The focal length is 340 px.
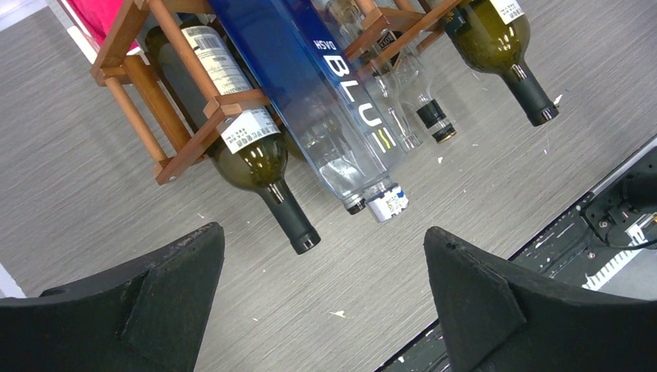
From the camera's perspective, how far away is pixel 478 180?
1.752 feet

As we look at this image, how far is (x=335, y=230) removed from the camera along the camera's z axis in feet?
1.64

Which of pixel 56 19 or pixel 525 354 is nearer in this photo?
pixel 525 354

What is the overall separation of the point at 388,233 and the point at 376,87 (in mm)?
237

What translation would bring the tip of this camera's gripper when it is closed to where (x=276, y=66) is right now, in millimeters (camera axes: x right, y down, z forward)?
(-40, -118, 124)

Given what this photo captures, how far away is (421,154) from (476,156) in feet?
0.30

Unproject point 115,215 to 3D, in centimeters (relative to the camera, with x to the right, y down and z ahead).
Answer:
(-29.8, 3.7, 46.4)

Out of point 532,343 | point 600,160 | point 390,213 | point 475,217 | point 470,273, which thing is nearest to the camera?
point 532,343

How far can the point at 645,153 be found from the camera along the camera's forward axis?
0.57 m

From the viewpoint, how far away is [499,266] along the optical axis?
0.304 feet

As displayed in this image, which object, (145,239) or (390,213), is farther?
(145,239)

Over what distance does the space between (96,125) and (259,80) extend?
0.32m

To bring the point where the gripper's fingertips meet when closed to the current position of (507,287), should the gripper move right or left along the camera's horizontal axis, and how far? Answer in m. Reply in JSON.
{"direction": "right", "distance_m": 0.045}

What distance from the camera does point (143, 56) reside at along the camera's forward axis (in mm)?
348

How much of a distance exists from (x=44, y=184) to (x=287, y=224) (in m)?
0.37

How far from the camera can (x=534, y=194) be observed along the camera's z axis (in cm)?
54.4

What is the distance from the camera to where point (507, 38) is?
1.181 feet

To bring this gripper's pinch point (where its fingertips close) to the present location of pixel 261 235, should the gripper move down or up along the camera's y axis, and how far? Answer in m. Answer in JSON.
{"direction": "down", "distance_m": 0.052}

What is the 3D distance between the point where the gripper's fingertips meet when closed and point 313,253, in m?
0.35

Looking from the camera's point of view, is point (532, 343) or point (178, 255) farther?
point (178, 255)

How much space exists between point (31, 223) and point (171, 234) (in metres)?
0.18

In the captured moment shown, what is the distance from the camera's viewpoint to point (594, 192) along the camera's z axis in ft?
1.83

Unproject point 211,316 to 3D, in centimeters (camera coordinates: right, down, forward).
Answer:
(-16.6, 18.1, 47.1)

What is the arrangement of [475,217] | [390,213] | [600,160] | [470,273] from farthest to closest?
[600,160] → [475,217] → [390,213] → [470,273]

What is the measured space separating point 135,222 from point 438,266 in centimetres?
46.1

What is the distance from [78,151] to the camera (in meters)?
0.46

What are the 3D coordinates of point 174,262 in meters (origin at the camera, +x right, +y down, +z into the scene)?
(-0.047, 0.023, 0.102)
